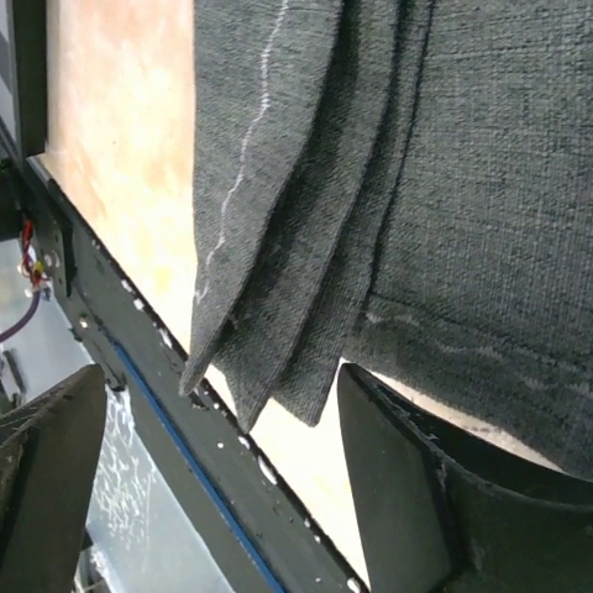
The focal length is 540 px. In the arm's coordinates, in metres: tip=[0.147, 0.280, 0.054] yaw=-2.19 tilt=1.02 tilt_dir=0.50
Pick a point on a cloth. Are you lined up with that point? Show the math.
Cloth: pixel (542, 290)
Where the gripper would land if lowered straight down: (243, 365)
Gap right in the picture ≈ 0.060 m
Gap up in the picture ≈ 0.040 m
Picture right, in the arm's axes = (cos(yaw), sin(yaw)) = (cos(-2.19), sin(-2.19)) = (-0.580, -0.814)
Picture up, in the arm's axes = (-sin(yaw), cos(yaw)) = (0.814, -0.580)
Move = gap right × picture right + gap up × picture up = 0.060 × (-0.580, -0.814) + 0.040 × (0.814, -0.580) = (-0.002, -0.072) m
Target = tip + move = (0.147, 0.280) + (-0.002, -0.072) = (0.145, 0.208) m
Distance to move = √((-0.002)² + (-0.072)²) = 0.072 m
Lined up (within 0.02 m)? 0.072 ≥ 0.02, so no
